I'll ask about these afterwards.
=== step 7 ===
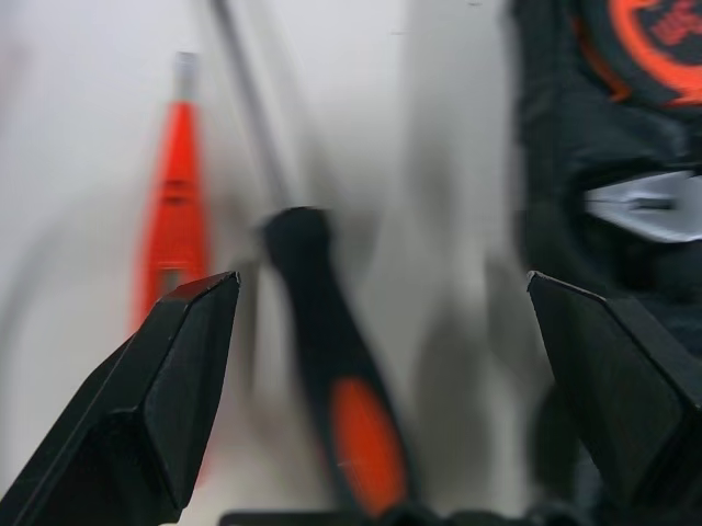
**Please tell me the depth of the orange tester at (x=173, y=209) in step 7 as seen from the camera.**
11.3 centimetres

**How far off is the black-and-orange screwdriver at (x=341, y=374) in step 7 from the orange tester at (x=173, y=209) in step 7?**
6.1 centimetres

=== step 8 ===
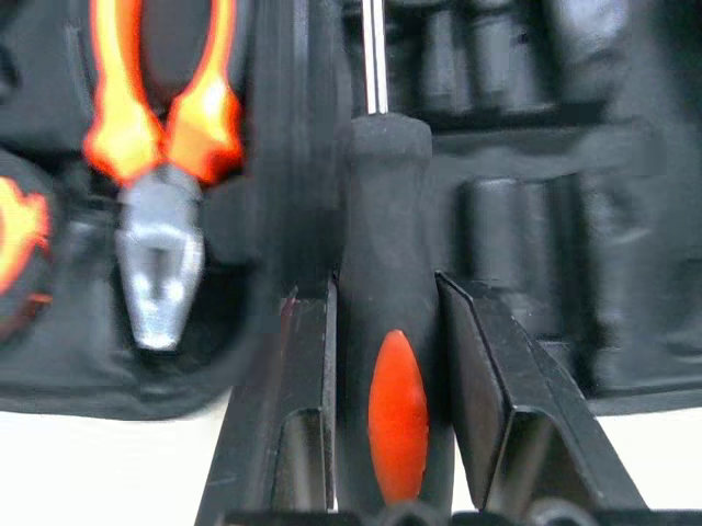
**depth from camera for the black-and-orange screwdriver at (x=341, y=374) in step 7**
10.0 centimetres

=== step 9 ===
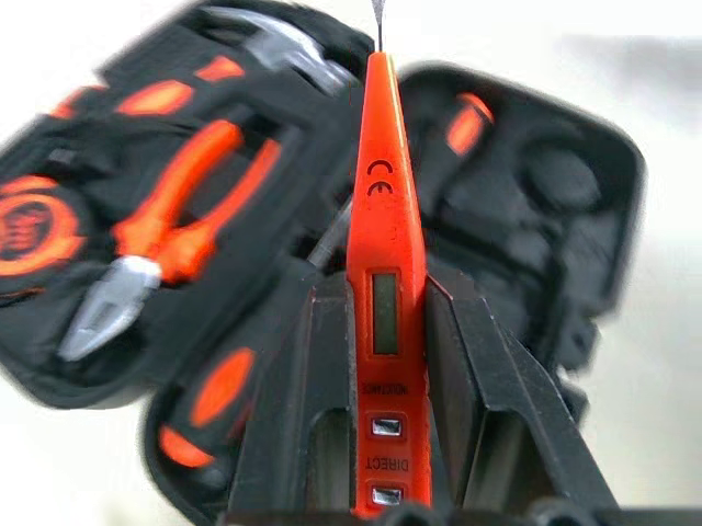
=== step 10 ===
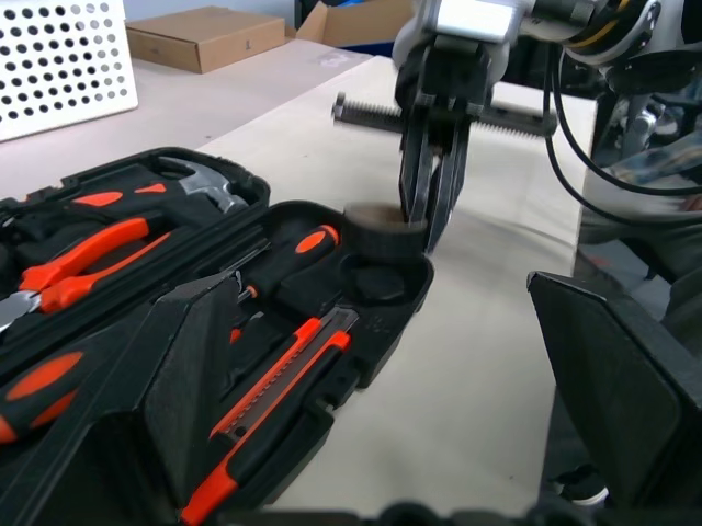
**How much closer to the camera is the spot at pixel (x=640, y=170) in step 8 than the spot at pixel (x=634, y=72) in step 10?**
19.5 centimetres

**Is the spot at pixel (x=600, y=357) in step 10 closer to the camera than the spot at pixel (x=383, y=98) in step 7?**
Yes

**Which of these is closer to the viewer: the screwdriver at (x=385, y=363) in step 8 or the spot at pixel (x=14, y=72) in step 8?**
The screwdriver at (x=385, y=363) in step 8

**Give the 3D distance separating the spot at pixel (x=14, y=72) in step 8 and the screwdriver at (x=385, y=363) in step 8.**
13.9 centimetres

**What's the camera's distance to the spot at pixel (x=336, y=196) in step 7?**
12.4 centimetres

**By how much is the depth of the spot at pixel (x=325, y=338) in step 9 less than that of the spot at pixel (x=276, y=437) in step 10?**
12.2 centimetres

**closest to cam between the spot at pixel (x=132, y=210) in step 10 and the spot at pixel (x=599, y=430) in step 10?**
The spot at pixel (x=599, y=430) in step 10

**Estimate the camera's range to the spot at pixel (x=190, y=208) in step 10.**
31.9 centimetres

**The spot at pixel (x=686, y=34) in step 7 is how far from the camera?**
13.0 centimetres

